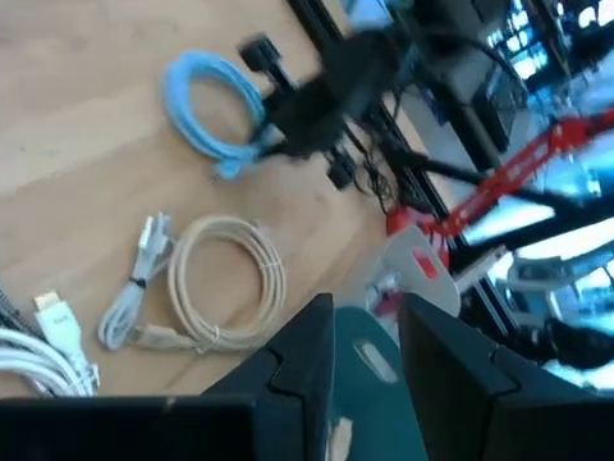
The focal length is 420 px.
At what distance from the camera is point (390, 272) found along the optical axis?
58.0cm

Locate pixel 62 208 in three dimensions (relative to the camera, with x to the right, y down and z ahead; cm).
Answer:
(-19.1, -1.7, 33.0)

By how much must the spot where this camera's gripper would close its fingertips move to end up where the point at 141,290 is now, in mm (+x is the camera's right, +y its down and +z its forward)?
(-149, 28, 232)

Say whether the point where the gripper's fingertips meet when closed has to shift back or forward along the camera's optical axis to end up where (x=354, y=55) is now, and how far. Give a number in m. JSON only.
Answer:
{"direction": "forward", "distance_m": 0.220}

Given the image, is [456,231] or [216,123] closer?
[216,123]

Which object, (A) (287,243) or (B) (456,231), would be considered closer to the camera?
(A) (287,243)

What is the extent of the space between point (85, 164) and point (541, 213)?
0.638m

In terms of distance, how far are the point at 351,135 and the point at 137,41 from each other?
0.351 metres

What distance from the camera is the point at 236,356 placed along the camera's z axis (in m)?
0.391

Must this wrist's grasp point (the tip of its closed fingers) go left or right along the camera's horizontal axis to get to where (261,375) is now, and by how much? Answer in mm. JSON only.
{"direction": "left", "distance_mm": 22}

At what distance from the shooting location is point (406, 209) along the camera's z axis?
66.8 centimetres

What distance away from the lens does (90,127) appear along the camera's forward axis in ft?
1.213

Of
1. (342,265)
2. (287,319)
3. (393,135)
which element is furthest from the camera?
(393,135)

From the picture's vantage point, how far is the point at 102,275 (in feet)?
1.095

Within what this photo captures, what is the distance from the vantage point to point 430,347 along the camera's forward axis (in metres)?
0.080

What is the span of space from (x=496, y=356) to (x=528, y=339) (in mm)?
848

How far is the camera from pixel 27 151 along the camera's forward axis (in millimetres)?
327

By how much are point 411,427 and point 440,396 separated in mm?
369

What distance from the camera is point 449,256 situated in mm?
743

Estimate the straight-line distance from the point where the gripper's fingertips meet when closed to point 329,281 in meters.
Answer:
0.415

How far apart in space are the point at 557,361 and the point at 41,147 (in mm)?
866

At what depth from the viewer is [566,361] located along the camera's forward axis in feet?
2.439

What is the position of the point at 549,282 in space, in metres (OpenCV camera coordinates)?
(1.307, 0.279, 2.158)

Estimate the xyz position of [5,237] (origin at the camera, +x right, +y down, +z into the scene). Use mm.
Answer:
(-210, 5, 297)

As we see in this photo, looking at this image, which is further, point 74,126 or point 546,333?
point 546,333

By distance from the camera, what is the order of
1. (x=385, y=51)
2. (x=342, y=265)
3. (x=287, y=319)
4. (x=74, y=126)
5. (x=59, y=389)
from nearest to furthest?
(x=59, y=389) < (x=385, y=51) < (x=74, y=126) < (x=287, y=319) < (x=342, y=265)

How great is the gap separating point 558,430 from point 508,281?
2.507 m
